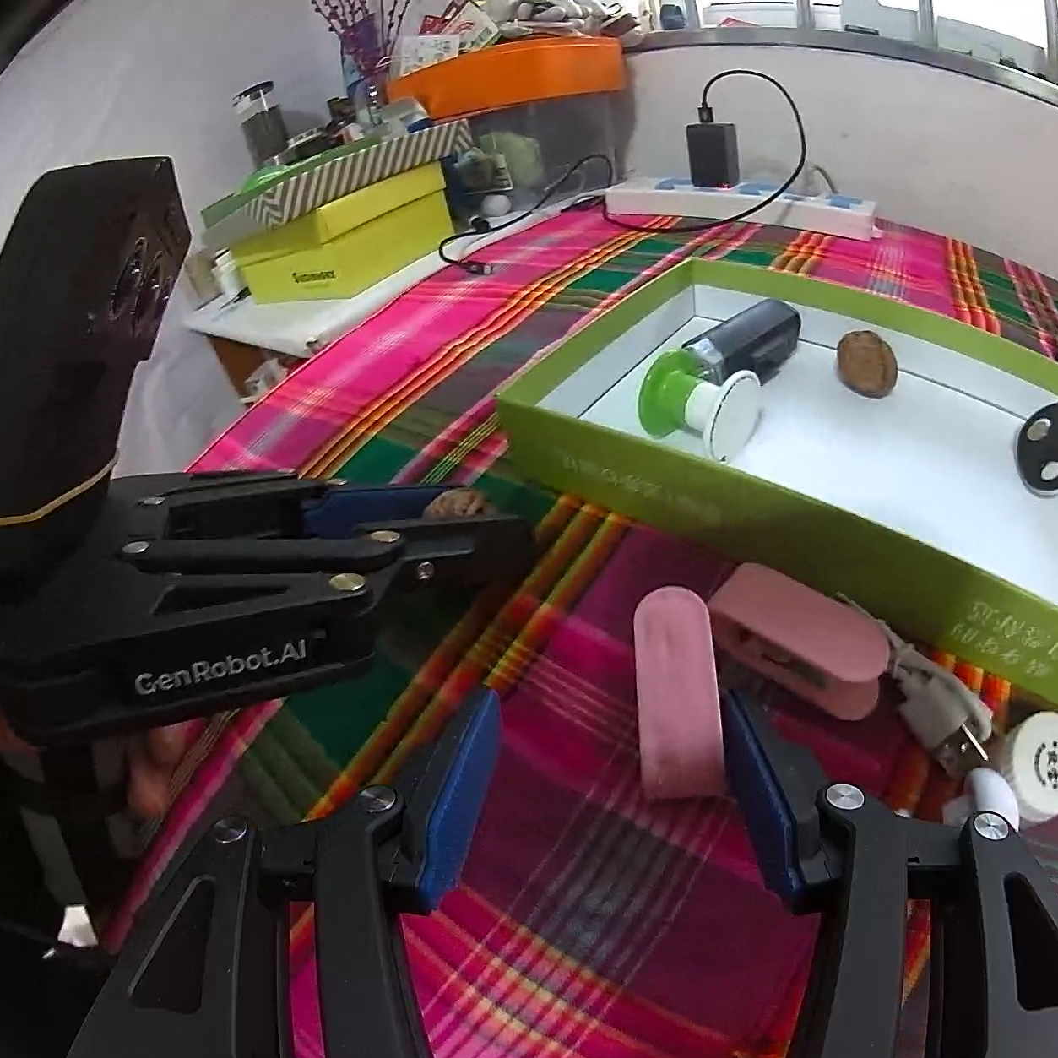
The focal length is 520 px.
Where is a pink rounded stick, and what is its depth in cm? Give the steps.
Pixel: (675, 657)
Edges: (636, 695), (718, 689)
Size in the image = sqrt((718 - 636)**2 + (695 - 689)**2) = 82 px
Actual size ~ 1.7 cm
Distance from the camera = focal length * actual size / size in the image = 520 * 1.7 / 82 = 10.8 cm
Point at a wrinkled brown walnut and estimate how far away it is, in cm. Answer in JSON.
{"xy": [868, 367], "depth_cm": 17.9}
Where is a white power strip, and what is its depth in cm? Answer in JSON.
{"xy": [840, 215], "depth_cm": 32.4}
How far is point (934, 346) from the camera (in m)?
0.18
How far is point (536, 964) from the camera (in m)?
0.09
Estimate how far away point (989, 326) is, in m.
0.23
